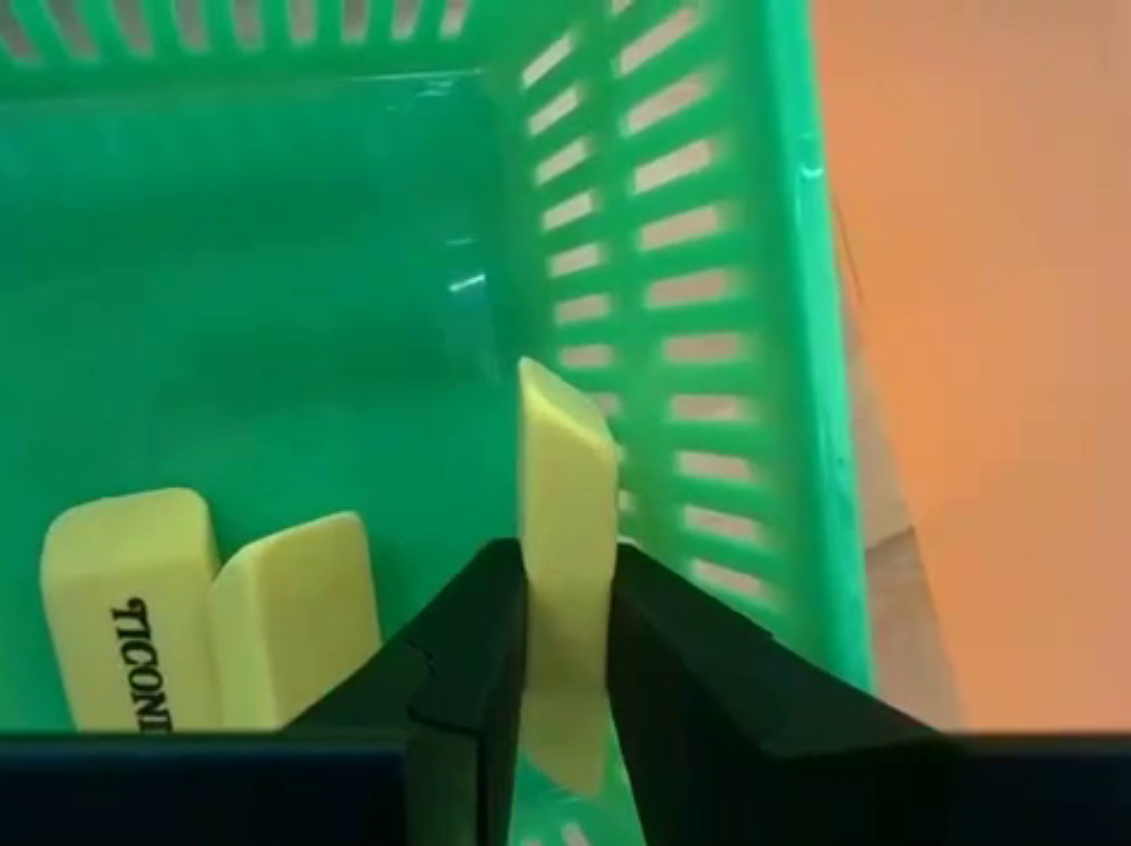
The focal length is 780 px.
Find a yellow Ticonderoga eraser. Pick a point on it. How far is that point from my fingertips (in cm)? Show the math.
Where the fingertips would meet: pixel (562, 575), depth ≈ 11.0 cm
Yellow Ticonderoga eraser: pixel (108, 632), depth ≈ 11.1 cm
Ahead = object depth − fingertip depth = 11.1 − 11.0 = 0.1 cm
Right of the fingertips ≈ -6.5 cm
Down from the fingertips ≈ 0.9 cm
Distance = √(ahead² + right² + down²) = √(0.1² + (-6.5)² + 0.9²) = 6.6 cm
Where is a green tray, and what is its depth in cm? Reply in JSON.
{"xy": [151, 242], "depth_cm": 11.7}
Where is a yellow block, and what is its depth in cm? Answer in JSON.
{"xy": [565, 433], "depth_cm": 8.6}
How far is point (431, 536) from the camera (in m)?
0.13
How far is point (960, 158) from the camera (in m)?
0.15
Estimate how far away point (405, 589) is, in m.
0.13
